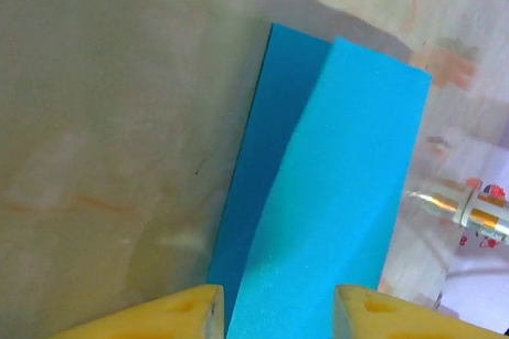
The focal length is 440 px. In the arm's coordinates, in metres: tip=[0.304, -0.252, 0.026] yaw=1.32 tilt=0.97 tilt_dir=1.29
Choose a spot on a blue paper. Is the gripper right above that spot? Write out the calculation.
Blue paper: at (328, 219)
Where the gripper would land: (253, 264)
Error right in the image ≈ 0.025 m
Error up in the image ≈ -0.001 m
Image right, in the arm's axes = (cos(yaw), sin(yaw)) = (cos(1.32), sin(1.32)) = (0.248, 0.969)
Image up, in the arm's axes = (-sin(yaw), cos(yaw)) = (-0.969, 0.248)
Move = error right * image right + error up * image up = 0.025 * (0.248, 0.969) + (-0.001) * (-0.969, 0.248) = (0.007, 0.024) m
Target = tip + move = (0.304, -0.252) + (0.007, 0.024) = (0.311, -0.228) m
Distance to move = sqrt(0.007^2 + 0.024^2) = 0.025 m
Lined up (within 0.02 m)? 0.025 >= 0.02, so no
